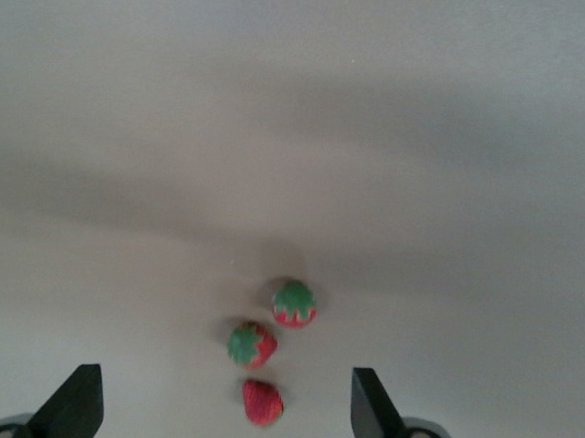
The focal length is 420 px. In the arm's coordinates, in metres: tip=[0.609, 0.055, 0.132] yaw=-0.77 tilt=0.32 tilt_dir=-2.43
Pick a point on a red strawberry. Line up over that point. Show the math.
Red strawberry: at (252, 344)
Where the gripper would land: (246, 224)
Offset right in the picture ≈ 0.003 m
Offset up in the picture ≈ -0.088 m
Picture right, in the arm's axes = (cos(yaw), sin(yaw)) = (cos(-0.77), sin(-0.77)) = (0.718, -0.696)
Picture up, in the arm's axes = (-sin(yaw), cos(yaw)) = (0.696, 0.718)
Move = offset right × picture right + offset up × picture up = 0.003 × (0.718, -0.696) + (-0.088) × (0.696, 0.718) = (-0.059, -0.065) m
Goal = tip + move = (0.609, 0.055) + (-0.059, -0.065) = (0.550, -0.010) m
Distance to move = √((-0.059)² + (-0.065)²) = 0.088 m
Lined up before moving (within 0.02 m)? 0.088 ≥ 0.02, so no
